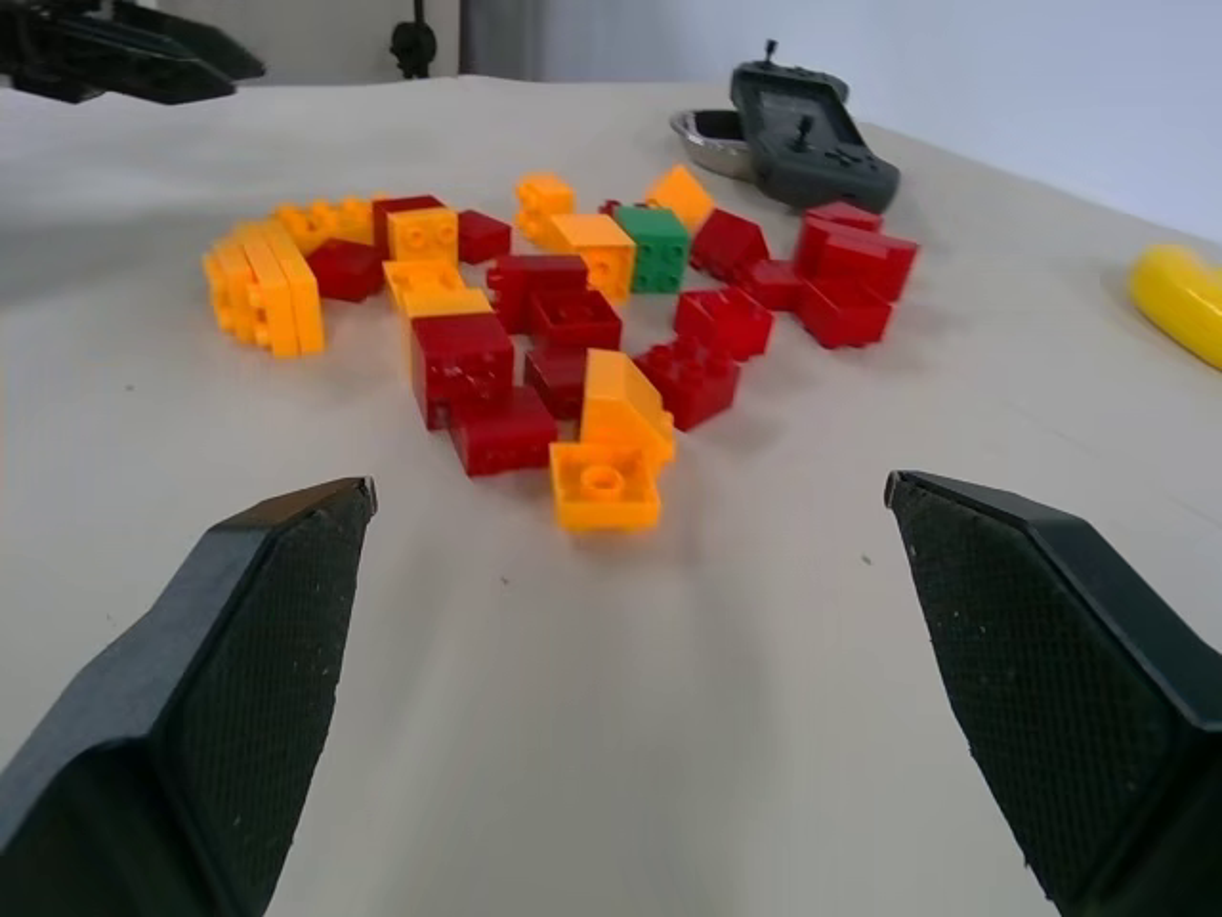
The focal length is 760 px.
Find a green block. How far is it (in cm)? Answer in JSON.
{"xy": [663, 243], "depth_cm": 36.1}
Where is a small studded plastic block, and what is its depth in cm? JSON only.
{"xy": [694, 377], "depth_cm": 27.2}
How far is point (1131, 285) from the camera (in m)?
0.449
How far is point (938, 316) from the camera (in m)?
0.397
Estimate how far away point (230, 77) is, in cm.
34.0
